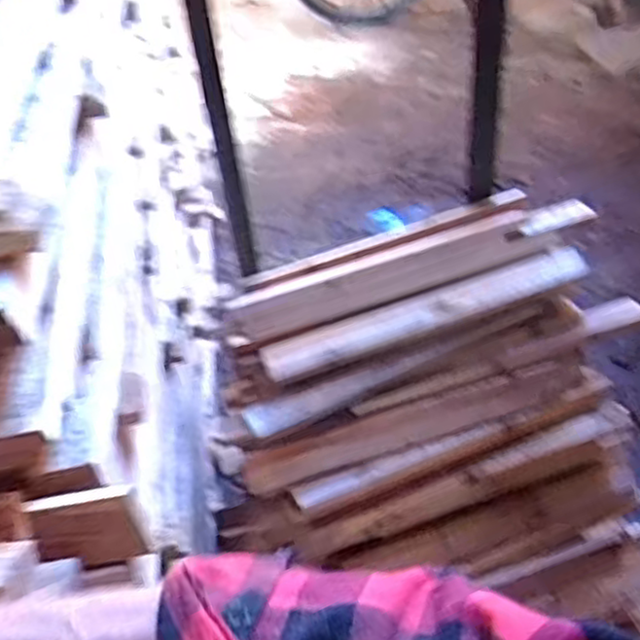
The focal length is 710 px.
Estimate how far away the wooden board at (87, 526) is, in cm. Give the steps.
Opposite edges: (33, 537), (141, 516)
True size ~ 8.2 cm
Apparent size = sqrt((141 - 33)**2 + (537 - 516)**2) = 110 px
Depth = focal length * true size / apparent size = 710 * 8.2 / 110 = 52.9 cm
